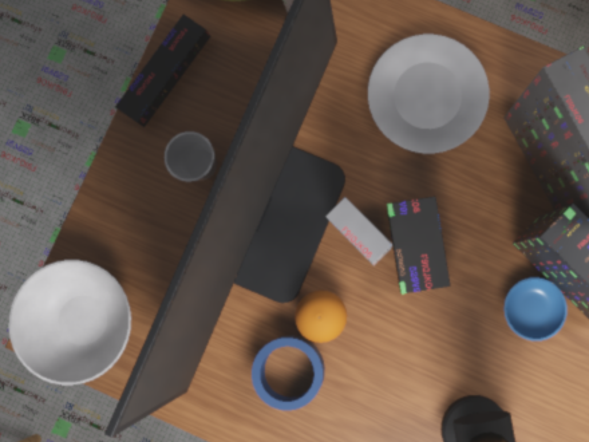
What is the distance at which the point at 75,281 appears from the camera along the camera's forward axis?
4.121ft

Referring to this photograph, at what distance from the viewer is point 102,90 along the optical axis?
7.435ft

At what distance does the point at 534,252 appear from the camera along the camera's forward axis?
3.647 ft

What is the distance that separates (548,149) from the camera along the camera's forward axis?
107.4cm

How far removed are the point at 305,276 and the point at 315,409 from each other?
0.191 meters

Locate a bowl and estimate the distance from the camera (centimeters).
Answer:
(70, 322), 126.3 centimeters

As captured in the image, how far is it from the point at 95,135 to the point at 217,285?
132.4 cm

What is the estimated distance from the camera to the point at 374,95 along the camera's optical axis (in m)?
1.228

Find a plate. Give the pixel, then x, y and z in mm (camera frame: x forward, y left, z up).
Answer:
(429,94), at (1232, -200, 188)

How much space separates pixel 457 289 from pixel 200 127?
451 millimetres

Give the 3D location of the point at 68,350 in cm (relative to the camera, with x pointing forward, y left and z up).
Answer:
(125.8, 32.7, -18.8)

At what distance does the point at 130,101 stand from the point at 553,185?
61.9cm

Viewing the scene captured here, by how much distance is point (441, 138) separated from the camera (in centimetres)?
121.8

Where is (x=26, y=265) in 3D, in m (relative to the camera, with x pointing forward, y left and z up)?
(2.254, 0.698, -0.116)

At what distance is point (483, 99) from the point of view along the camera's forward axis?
121.0 centimetres

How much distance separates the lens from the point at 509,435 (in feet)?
3.384
